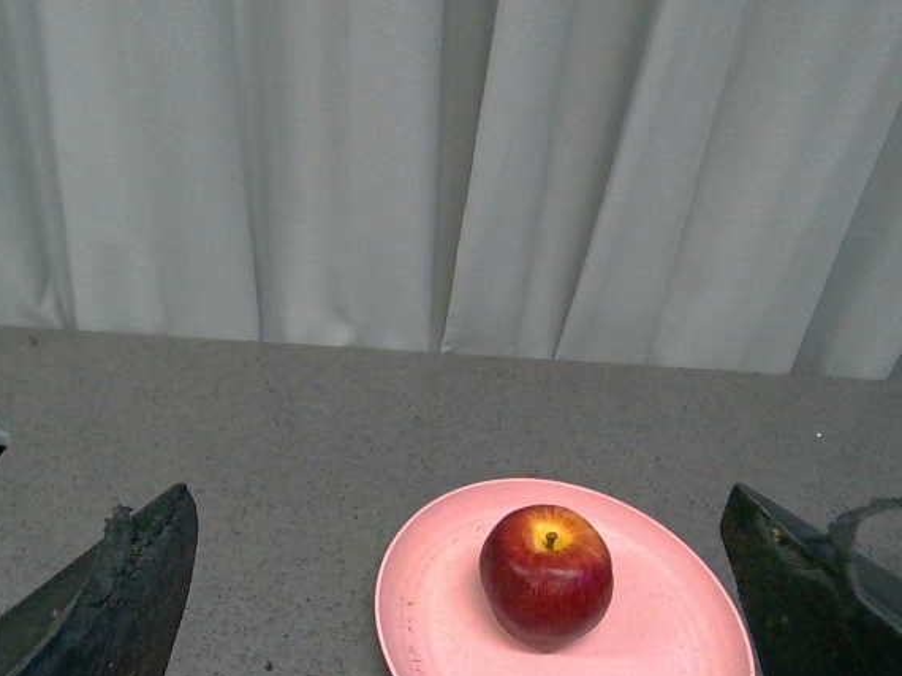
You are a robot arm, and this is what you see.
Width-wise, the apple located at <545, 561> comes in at 3 in.
